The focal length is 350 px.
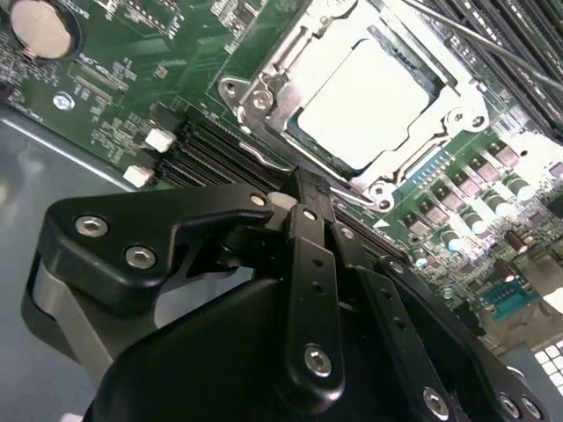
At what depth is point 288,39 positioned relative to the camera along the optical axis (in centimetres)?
13.2

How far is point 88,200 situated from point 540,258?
22.4cm

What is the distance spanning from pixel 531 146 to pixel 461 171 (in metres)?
0.034

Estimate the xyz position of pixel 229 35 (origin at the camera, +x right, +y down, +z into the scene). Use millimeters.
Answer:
(-20, -67, 135)

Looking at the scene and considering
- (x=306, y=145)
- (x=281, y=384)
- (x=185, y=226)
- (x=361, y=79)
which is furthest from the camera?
(x=306, y=145)

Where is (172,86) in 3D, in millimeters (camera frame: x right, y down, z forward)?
(-45, -51, 145)

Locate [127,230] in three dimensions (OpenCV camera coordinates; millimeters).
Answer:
(-34, 5, 78)

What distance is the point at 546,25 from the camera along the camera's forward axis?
0.439 feet

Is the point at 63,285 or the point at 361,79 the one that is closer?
the point at 63,285

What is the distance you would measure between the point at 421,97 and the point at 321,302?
0.104 meters

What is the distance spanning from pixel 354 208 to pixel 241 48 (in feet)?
0.310

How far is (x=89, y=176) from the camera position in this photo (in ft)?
0.511

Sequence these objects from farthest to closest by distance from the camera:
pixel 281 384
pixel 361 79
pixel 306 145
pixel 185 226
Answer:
pixel 306 145, pixel 361 79, pixel 185 226, pixel 281 384

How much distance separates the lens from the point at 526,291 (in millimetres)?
211

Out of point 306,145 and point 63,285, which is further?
point 306,145

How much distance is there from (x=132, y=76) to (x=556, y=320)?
252 millimetres

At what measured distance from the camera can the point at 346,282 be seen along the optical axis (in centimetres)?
10.5

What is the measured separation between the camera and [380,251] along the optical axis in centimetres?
19.6

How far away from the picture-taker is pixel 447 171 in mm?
171

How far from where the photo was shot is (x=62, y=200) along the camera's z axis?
0.250 feet

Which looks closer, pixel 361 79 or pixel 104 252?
pixel 104 252

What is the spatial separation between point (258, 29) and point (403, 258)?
139mm

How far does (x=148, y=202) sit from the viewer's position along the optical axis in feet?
0.293
